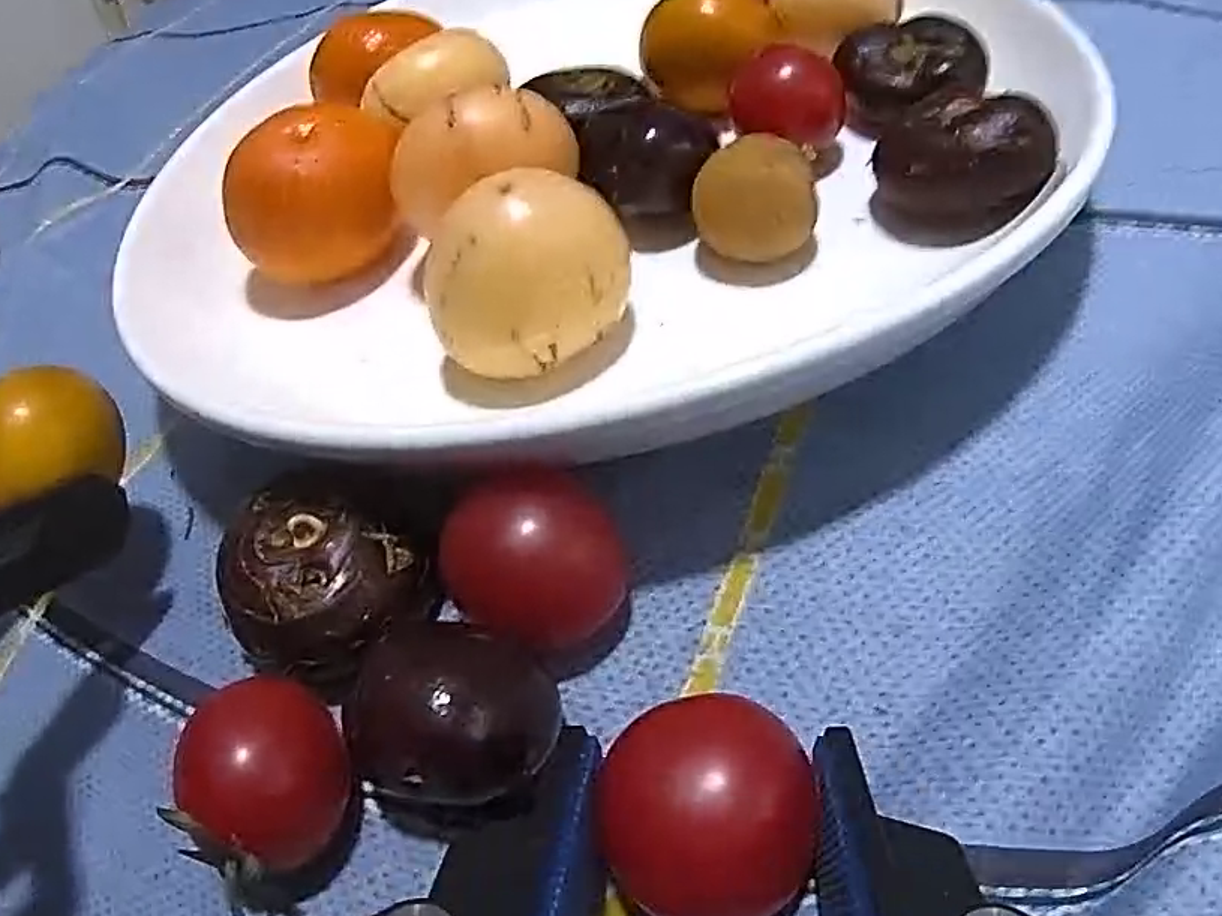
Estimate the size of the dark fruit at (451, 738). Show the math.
Real size: about 2.7 cm
Opposite edges: (451, 622), (451, 808)
Size in pixels = 808 - 622 = 186 px
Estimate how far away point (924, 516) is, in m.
0.159
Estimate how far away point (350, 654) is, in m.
0.143
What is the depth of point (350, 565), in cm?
14.5
